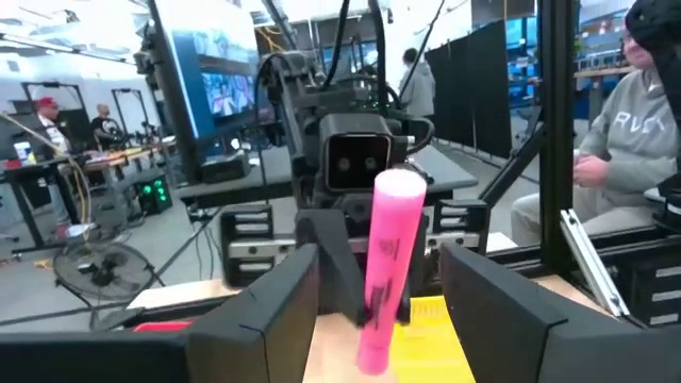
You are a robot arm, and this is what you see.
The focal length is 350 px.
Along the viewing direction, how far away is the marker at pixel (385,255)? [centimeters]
~13.8 centimeters
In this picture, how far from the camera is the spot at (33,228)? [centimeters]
~332.2 centimeters
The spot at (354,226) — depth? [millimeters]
~241 millimeters
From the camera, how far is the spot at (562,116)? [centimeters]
~47.0 centimeters
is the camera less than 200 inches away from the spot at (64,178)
yes
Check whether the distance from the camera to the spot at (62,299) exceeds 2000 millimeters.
yes
